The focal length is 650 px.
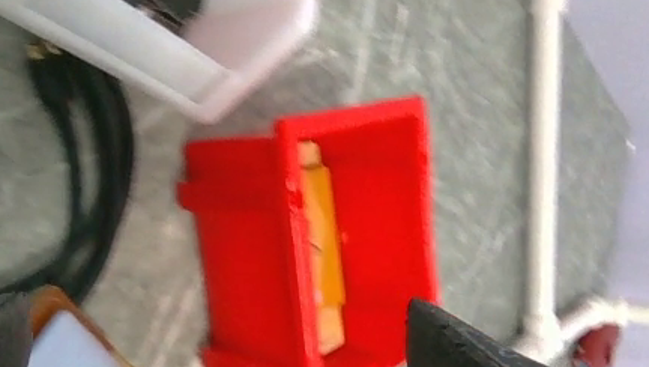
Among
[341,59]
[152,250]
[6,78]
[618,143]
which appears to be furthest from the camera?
[618,143]

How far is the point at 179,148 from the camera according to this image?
0.327 m

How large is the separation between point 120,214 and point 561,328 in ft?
1.897

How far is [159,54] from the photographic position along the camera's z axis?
0.875 feet

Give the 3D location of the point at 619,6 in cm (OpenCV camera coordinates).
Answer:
(30.3, -18.1, 73.1)

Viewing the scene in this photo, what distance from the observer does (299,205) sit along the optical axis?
28.3cm

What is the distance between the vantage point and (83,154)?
0.923ft

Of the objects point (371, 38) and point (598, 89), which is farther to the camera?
point (598, 89)

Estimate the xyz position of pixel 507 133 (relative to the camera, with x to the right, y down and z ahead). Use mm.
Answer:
(169, -46, 644)

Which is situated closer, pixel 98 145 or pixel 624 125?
pixel 98 145

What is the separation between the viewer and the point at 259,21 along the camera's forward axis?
0.964 ft

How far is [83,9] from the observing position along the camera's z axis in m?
0.238

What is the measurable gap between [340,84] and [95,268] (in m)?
0.217

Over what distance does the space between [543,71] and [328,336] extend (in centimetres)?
39.3

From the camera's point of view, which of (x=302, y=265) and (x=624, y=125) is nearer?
(x=302, y=265)

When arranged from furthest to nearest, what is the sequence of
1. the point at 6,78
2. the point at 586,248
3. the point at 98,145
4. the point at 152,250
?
the point at 586,248
the point at 152,250
the point at 98,145
the point at 6,78

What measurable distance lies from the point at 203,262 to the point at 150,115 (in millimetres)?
81

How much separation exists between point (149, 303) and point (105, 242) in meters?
0.045

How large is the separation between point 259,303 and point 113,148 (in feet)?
0.329

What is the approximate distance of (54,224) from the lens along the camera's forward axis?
270mm

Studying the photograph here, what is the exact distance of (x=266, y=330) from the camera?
0.309 metres

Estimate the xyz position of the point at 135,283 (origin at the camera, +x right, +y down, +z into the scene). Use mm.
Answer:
(-92, 49, 306)

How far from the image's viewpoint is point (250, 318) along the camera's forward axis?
1.038ft
